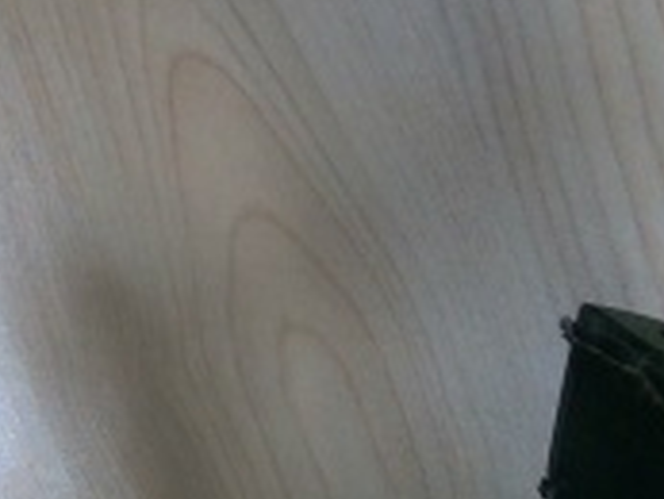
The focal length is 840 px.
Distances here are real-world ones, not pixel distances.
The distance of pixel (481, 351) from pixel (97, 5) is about 9 centimetres.
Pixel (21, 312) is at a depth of 14 centimetres.
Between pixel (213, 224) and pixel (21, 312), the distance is 4 centimetres.
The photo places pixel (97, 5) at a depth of 14 centimetres.
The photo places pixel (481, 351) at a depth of 16 centimetres.
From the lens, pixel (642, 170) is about 17 centimetres away.
